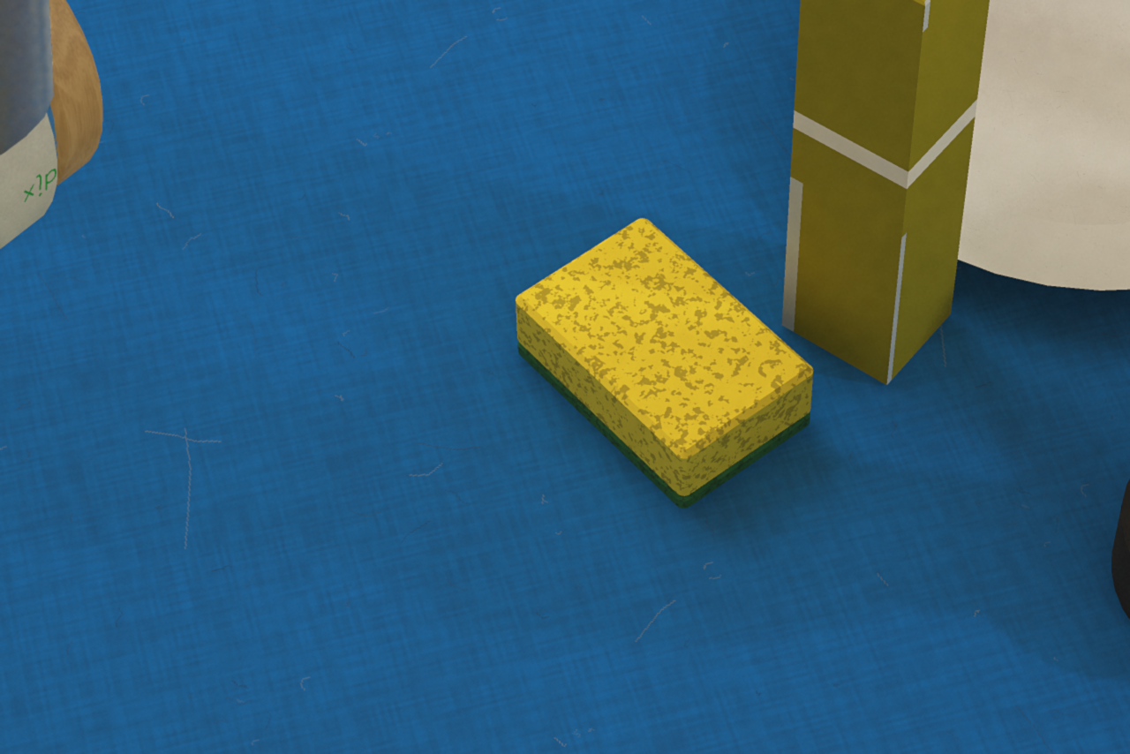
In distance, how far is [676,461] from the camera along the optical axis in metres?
1.003

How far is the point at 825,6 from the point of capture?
93.9 centimetres

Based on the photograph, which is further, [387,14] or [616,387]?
[387,14]

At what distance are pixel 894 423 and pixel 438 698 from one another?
0.603ft

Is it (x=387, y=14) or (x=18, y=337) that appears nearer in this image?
(x=18, y=337)

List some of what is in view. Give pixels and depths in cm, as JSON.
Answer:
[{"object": "sponge", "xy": [664, 362], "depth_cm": 102.1}]

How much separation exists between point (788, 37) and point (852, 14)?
220 mm

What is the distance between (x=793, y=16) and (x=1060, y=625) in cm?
28.2

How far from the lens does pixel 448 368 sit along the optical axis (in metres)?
1.060

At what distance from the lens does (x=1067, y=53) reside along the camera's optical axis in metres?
1.140

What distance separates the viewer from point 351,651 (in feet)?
3.248

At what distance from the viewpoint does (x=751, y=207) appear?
1.102 metres

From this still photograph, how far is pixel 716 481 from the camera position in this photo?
1.022 metres

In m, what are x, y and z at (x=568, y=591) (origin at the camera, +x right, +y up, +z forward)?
(0.001, -0.069, 1.003)

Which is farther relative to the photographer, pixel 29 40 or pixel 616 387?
pixel 616 387

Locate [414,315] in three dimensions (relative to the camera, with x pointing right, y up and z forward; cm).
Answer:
(-5.2, 2.1, 107.5)

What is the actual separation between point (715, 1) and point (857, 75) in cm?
22.2

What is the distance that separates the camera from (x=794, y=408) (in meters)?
1.026
